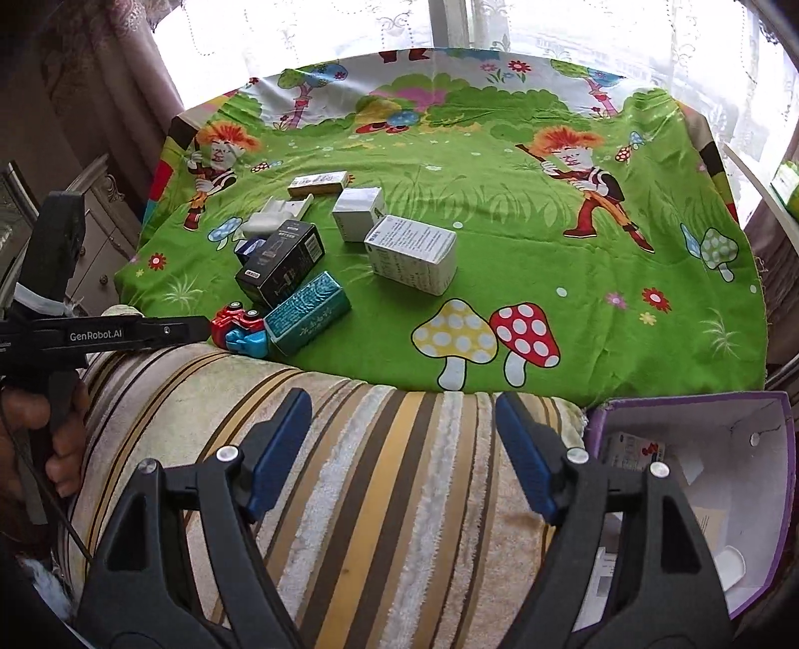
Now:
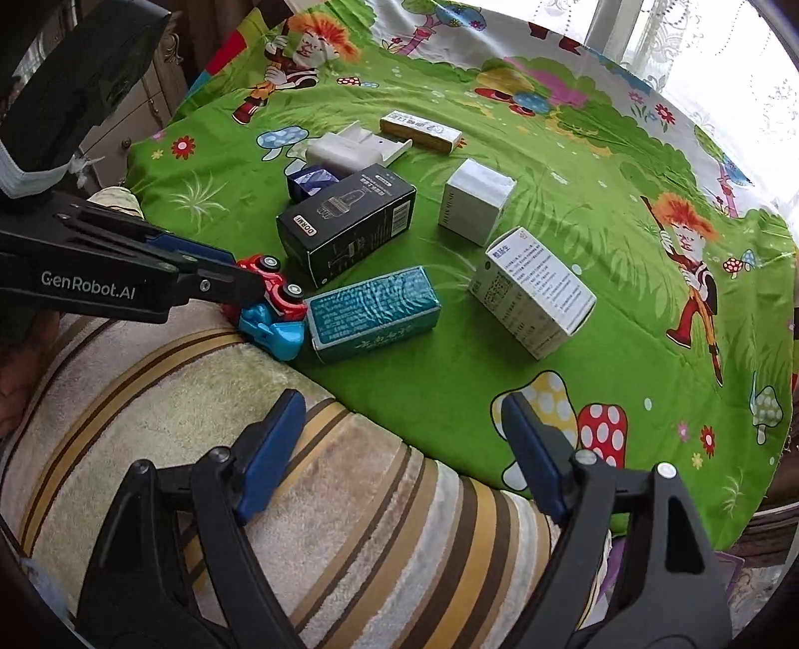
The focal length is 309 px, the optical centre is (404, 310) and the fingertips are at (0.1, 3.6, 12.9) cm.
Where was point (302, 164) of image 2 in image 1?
[244, 242]
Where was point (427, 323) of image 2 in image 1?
[339, 302]
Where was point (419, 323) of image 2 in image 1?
[334, 303]
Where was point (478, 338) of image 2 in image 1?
[389, 299]
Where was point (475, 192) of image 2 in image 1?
[351, 209]
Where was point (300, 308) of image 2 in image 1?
[258, 322]
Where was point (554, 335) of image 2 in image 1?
[429, 270]
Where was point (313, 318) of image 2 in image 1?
[268, 325]
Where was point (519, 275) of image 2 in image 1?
[389, 244]
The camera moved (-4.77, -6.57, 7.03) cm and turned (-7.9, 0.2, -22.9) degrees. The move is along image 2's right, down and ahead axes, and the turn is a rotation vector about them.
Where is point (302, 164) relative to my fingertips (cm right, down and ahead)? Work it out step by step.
Match in image 1: (244, 242)
Lens distortion: too large to triangulate
Depth ≈ 24.5 cm
Right of the camera ≈ -9.2 cm
Down from the camera ≈ -13.1 cm
Offset = (right, down, depth) − fingertips = (-9.2, -13.1, 24.5) − (0.1, 3.6, 12.9) = (-9.3, -16.7, 11.6) cm
Is that point where the fingertips would close? no
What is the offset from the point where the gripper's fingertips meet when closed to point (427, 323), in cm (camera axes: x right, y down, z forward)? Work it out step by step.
Match in image 1: (339, 302)
Lens distortion: small
With the camera's turn undone = (339, 302) rotated by (7.9, -0.2, 22.9) degrees = (354, 234)
Parallax in y = 234 − 323 = -89 px
Pixels from centre = 234 − 310 = -76 px
Depth = (focal length × move down − pixels from centre × move ahead) ÷ parallax = (309 × (-6.57) − (-76) × 7.03) ÷ (-89) = (-2030.13 − (-534.28)) ÷ (-89) = -1495.85 ÷ (-89) = 16.8 cm
Right of the camera = (x − centre x) × depth ÷ focal length = (427 − 404) × 16.8 ÷ 309 = 1.3 cm
Down from the camera = (y − centre y) × depth ÷ focal length = (323 − 310) × 16.8 ÷ 309 = 0.7 cm
Offset = (right, down, depth) − fingertips = (1.3, 0.7, 16.8) − (0.1, 3.6, 12.9) = (1.2, -2.9, 3.9) cm
Is that point where the fingertips would close? no
